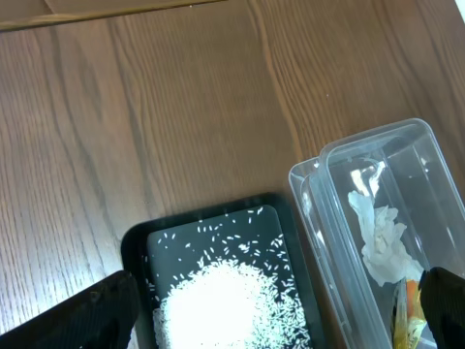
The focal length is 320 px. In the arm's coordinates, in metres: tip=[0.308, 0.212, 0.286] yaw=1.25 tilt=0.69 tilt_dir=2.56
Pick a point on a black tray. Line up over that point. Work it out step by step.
Black tray: pixel (136, 247)
Going straight down, the gripper lands at: (224, 253)
Gap right in the picture: about -0.100 m
Gap up in the picture: about 0.006 m
Picture right, in the arm's axes = (cos(yaw), sin(yaw)) = (cos(1.25), sin(1.25)) = (0.315, 0.949)
Picture up, in the arm's axes = (-sin(yaw), cos(yaw)) = (-0.949, 0.315)
Move = gap right * picture right + gap up * picture up = -0.100 * (0.315, 0.949) + 0.006 * (-0.949, 0.315) = (-0.037, -0.093) m
New position = tip + move = (0.308, 0.212) + (-0.037, -0.093) = (0.271, 0.119) m
Length of the move = sqrt((-0.037)^2 + (-0.093)^2) = 0.100 m
Lined up to begin with (within 0.02 m)? 0.100 >= 0.02, so no
